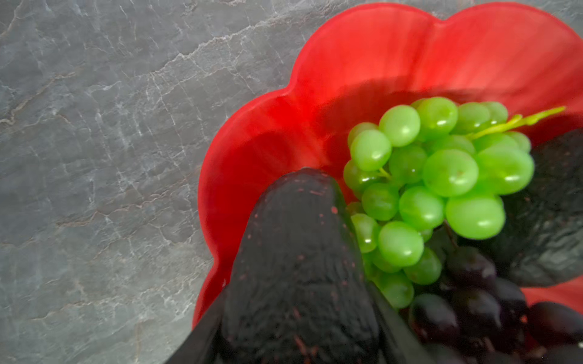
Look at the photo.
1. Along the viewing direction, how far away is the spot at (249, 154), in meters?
The spot at (249, 154) sits about 0.112 m away.
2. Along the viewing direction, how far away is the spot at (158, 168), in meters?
The spot at (158, 168) sits about 0.155 m away.
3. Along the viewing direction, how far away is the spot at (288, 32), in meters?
The spot at (288, 32) sits about 0.163 m away.
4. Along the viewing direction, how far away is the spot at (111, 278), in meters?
The spot at (111, 278) sits about 0.149 m away.
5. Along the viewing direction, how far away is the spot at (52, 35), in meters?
The spot at (52, 35) sits about 0.167 m away.
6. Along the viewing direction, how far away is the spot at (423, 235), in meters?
The spot at (423, 235) sits about 0.102 m away.
